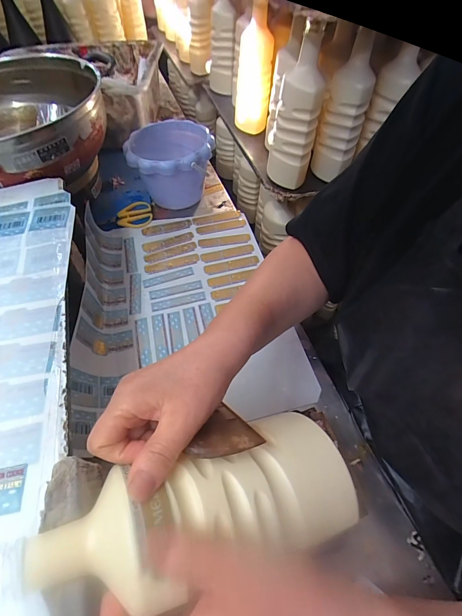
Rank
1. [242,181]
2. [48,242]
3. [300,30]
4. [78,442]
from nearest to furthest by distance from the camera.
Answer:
[78,442] < [48,242] < [300,30] < [242,181]

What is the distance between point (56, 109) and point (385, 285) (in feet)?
2.394

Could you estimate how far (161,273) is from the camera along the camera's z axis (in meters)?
0.537

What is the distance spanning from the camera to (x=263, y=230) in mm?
764

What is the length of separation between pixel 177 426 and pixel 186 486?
0.039 m

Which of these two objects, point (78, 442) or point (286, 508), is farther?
point (78, 442)

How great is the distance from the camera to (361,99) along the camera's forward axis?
52.2cm

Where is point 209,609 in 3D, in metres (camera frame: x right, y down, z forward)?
(-0.011, 0.158, 0.168)

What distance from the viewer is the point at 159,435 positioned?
21.5 centimetres

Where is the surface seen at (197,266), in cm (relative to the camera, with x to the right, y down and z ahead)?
(-5.6, -7.0, 54.2)

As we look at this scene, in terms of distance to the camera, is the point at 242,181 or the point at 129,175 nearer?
the point at 129,175

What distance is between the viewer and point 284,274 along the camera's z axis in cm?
33.8

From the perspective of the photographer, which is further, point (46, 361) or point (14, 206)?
point (14, 206)

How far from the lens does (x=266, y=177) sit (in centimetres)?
64.9

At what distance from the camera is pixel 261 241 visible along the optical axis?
31.57 inches

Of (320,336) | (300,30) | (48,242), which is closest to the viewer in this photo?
(48,242)

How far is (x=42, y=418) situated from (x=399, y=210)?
34.1 cm

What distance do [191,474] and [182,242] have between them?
0.433 metres

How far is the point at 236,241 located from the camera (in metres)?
0.574

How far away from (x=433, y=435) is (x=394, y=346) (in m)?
0.074

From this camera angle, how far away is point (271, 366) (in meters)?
0.429

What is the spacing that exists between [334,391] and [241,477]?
22.1cm

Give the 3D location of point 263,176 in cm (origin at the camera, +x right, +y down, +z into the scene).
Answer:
(6.6, -26.8, 65.3)
